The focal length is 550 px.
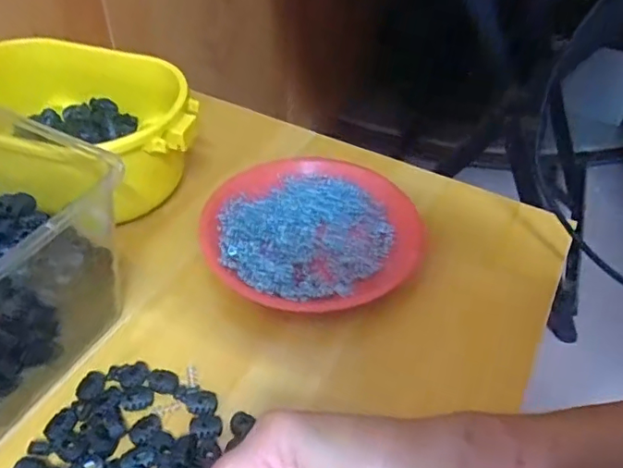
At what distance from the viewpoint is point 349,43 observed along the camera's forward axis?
1.057 meters

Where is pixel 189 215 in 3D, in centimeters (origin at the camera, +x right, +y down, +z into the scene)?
(-12.6, -1.9, 56.9)

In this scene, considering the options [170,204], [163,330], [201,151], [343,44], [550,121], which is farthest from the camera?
[550,121]

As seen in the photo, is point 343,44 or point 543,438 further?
point 343,44

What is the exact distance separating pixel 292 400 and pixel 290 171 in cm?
24.2

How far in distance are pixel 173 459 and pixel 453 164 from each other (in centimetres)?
131.8

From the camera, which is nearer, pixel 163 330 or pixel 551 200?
pixel 163 330

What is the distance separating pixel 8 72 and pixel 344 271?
40.4 centimetres

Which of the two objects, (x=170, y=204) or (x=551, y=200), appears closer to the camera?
(x=170, y=204)

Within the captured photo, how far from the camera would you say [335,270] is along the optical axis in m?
0.480

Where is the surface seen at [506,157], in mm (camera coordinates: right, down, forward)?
(506, -198, 1429)

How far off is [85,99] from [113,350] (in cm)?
29.7

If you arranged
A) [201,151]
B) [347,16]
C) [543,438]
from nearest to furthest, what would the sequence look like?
[543,438] → [201,151] → [347,16]

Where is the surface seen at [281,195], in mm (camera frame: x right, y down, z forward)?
(-29, -37, 539)

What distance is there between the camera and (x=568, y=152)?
1.404m

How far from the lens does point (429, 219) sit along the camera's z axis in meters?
0.528

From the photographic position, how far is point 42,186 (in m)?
0.472

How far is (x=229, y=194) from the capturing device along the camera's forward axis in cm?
52.4

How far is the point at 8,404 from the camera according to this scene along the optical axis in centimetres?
36.8

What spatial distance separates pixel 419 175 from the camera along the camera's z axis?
1.925 feet

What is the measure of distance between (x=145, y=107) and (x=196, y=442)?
1.175 feet

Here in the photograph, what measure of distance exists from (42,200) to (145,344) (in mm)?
166

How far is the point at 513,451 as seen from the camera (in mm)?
274
